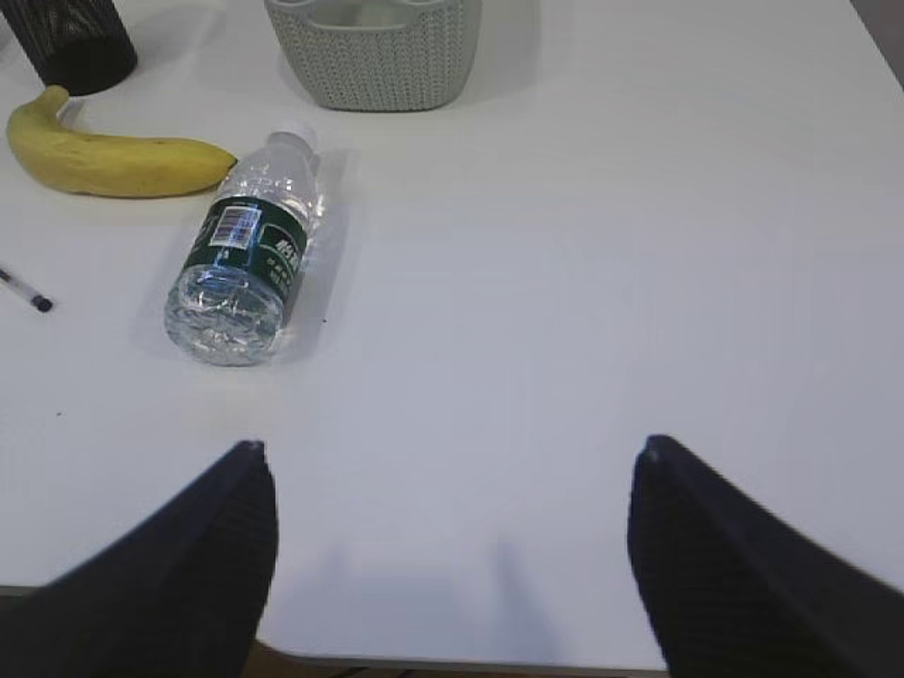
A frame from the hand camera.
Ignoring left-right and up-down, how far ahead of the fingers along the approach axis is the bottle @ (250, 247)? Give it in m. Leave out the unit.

0.267

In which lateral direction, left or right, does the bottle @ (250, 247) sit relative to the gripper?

left

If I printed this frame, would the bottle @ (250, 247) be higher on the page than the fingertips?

yes

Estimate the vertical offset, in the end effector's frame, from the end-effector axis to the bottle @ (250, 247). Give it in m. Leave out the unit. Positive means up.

-0.053

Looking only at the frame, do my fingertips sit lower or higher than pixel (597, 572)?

higher

